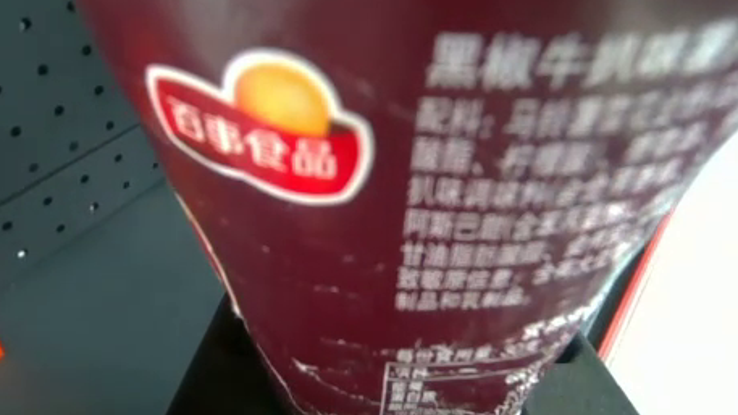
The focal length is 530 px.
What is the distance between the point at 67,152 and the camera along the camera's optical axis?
0.286m

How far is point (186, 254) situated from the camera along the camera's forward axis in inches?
13.05

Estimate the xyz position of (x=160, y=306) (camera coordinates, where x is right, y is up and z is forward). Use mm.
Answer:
(-124, -58, 306)

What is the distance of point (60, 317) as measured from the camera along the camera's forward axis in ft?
0.944

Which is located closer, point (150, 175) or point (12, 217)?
point (12, 217)

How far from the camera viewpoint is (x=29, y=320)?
0.925 ft

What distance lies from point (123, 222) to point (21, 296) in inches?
2.94

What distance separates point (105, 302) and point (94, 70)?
5.19 inches

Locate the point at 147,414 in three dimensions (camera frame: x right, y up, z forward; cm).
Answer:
(-11.5, -10.8, 26.5)

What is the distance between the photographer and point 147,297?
307 mm

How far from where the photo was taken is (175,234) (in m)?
0.340

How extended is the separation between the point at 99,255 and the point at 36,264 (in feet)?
0.116

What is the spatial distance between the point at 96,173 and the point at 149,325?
0.322 ft

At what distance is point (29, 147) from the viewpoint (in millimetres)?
266

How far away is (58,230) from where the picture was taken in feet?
1.011

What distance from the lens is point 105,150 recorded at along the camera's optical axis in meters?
0.309

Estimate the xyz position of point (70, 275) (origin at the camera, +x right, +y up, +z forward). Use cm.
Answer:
(-18.0, -4.1, 30.6)

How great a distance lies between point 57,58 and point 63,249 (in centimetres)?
12.1

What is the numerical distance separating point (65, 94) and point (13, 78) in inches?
1.15
